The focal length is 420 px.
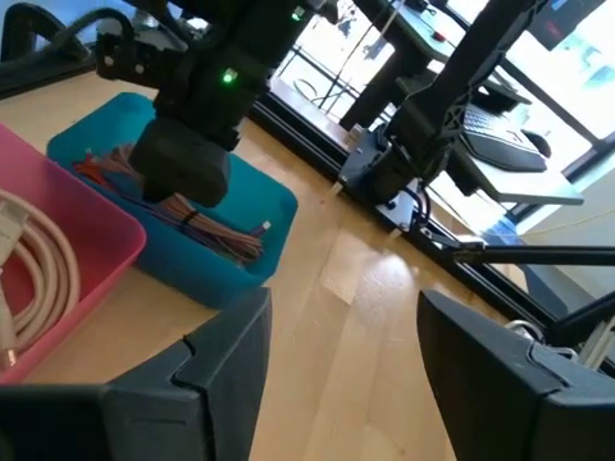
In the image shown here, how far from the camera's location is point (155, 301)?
329mm

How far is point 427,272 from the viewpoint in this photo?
0.591 metres

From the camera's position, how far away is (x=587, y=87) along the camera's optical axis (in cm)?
285.6

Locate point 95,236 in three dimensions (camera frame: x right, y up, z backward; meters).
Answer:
(-0.153, -0.004, -0.297)

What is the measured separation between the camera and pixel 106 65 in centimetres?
27.5

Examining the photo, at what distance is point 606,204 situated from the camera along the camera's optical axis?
299.2 centimetres

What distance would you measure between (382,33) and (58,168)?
0.863 m

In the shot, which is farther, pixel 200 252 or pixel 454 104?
pixel 454 104

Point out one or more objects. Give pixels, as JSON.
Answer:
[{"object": "blue bin", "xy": [212, 219]}]

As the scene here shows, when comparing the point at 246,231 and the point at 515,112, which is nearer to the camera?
the point at 246,231

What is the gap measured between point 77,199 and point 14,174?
0.148ft

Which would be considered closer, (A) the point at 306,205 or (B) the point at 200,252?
(B) the point at 200,252

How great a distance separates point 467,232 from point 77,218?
578 mm

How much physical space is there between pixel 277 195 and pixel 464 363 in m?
0.340

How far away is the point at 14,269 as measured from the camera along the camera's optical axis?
0.278 metres

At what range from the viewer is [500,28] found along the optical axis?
0.430 m

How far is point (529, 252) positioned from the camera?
57.1cm

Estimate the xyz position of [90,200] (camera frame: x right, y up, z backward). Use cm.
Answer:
(-15.1, 2.1, -28.6)
